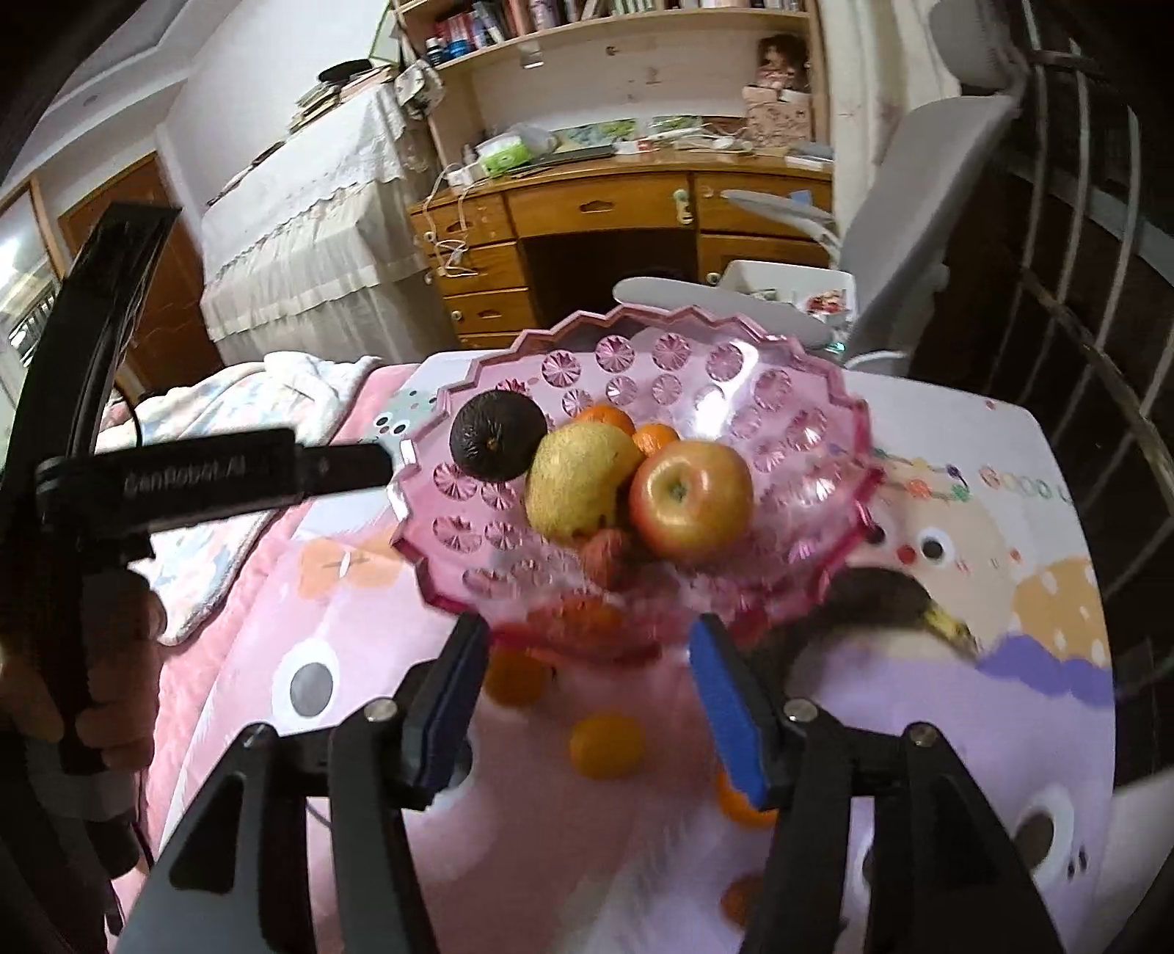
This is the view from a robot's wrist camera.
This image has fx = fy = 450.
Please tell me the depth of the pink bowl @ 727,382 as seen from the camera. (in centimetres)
30.3 cm
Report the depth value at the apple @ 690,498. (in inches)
8.4 in
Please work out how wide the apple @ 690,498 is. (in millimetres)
64 mm
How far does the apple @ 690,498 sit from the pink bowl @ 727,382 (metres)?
0.134 m
